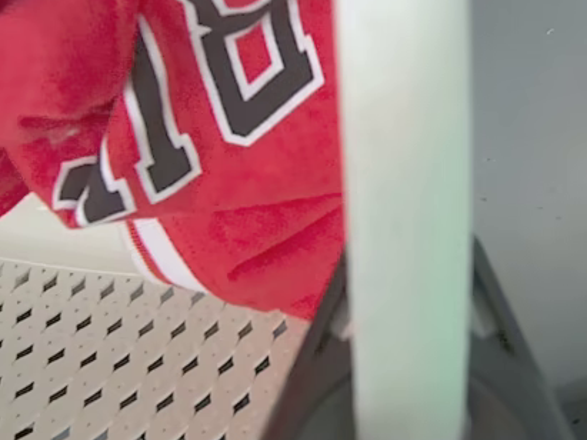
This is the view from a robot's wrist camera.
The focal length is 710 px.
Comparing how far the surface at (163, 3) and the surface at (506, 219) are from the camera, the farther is the surface at (506, 219).
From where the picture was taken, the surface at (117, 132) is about 169 millimetres away.
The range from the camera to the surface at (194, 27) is 158 millimetres.
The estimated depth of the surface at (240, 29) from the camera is 157 millimetres.
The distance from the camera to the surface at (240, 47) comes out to 159 millimetres.
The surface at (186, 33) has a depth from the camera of 159 millimetres.
